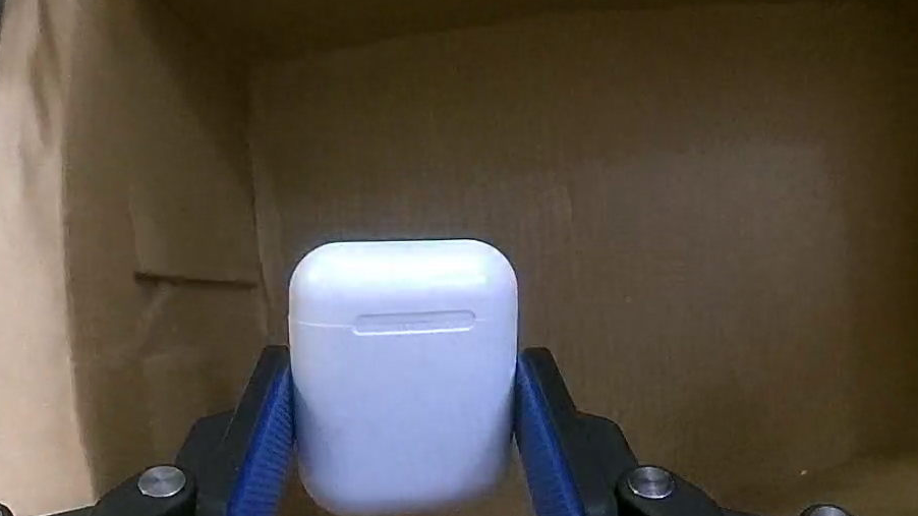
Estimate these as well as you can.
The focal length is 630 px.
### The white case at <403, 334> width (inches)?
My estimate is 1.5in.

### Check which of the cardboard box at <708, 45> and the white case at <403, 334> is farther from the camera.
The cardboard box is further.

